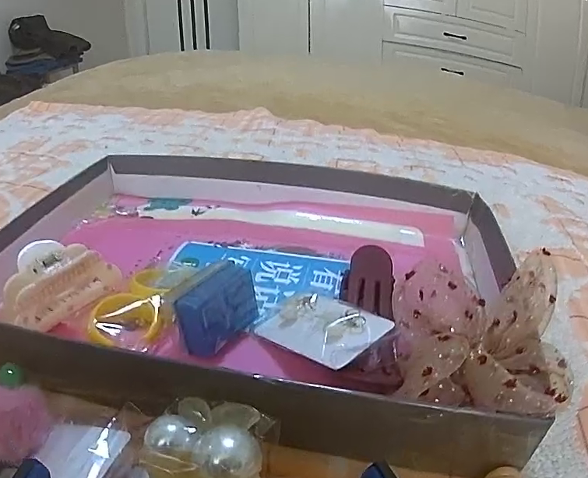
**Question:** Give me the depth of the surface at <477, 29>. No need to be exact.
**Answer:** 2.35 m.

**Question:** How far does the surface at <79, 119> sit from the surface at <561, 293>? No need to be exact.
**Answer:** 0.66 m.

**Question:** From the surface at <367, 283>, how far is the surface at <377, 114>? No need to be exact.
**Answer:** 0.56 m.

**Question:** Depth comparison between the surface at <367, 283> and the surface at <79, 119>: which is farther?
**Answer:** The surface at <79, 119>.

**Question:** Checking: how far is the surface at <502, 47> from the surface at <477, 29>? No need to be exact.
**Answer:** 0.17 m.

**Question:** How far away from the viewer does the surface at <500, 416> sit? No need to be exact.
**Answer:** 0.16 m.

